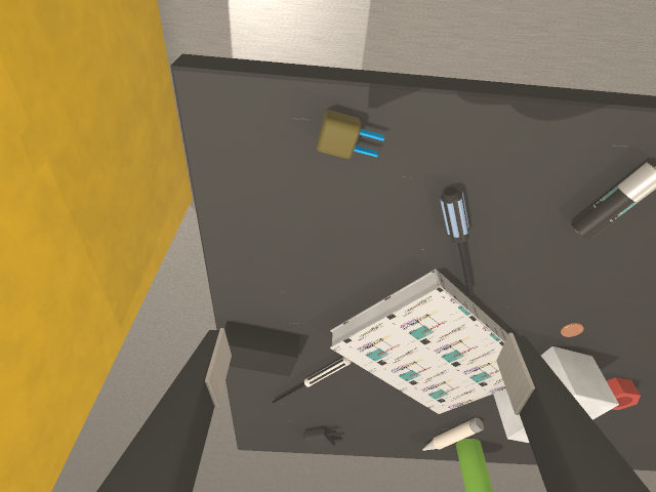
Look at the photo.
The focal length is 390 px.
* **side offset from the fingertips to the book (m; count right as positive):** 0.08
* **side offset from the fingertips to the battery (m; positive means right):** 0.20
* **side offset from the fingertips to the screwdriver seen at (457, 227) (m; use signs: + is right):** 0.08
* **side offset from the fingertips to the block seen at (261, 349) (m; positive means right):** -0.09
